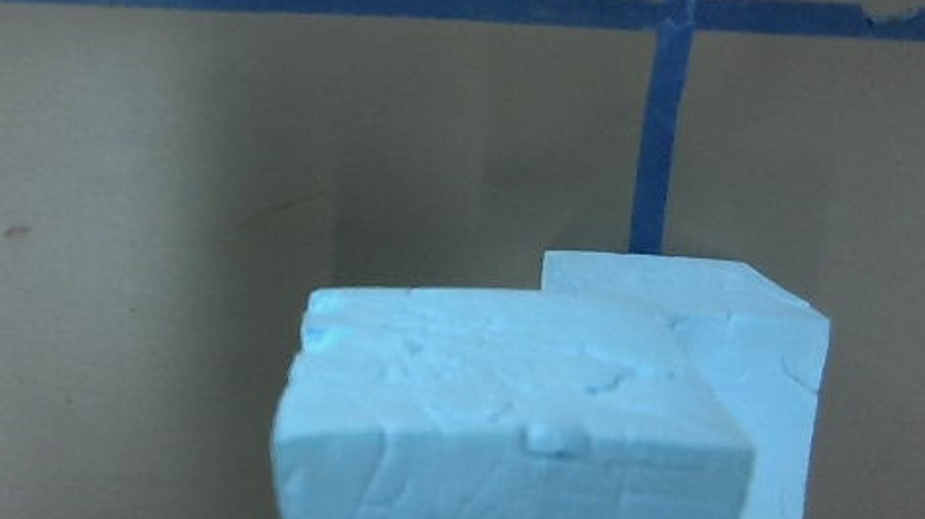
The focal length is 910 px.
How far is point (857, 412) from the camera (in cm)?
28.6
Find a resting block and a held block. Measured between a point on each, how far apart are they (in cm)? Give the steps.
Resting block: pixel (757, 392), depth ~ 22.0 cm
Held block: pixel (506, 492), depth ~ 11.6 cm
Gap across the image ~ 7.2 cm
Depth gap = 22.0 - 11.6 = 10.4 cm
Straight-line distance = sqrt(gap across the image**2 + depth gap**2) = sqrt(7.2**2 + 10.4**2) = 12.6 cm
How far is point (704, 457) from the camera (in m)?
0.12
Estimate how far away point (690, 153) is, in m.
0.27
